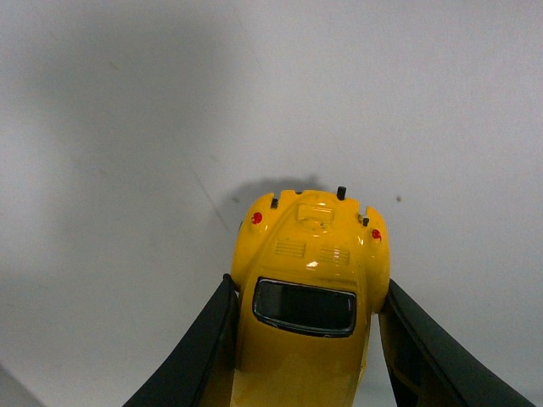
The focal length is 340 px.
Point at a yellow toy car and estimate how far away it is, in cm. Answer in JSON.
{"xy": [311, 262], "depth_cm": 8.4}
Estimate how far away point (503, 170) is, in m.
0.105
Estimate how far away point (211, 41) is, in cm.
10.1
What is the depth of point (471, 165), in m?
0.105
